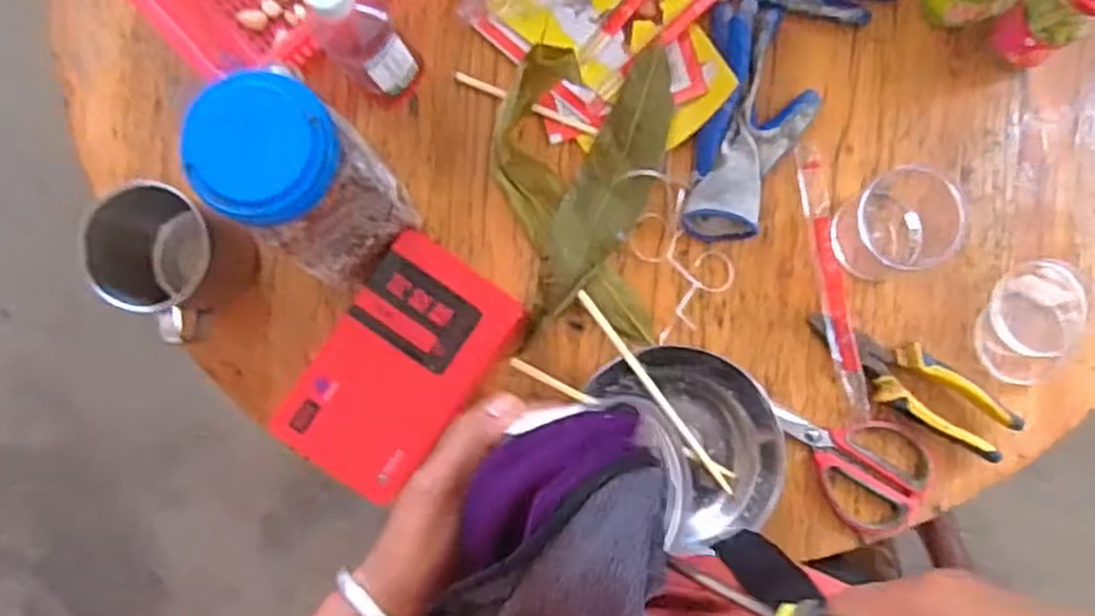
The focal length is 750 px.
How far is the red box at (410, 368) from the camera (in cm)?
65.2
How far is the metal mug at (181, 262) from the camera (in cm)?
65.0
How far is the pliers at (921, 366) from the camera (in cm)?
67.3
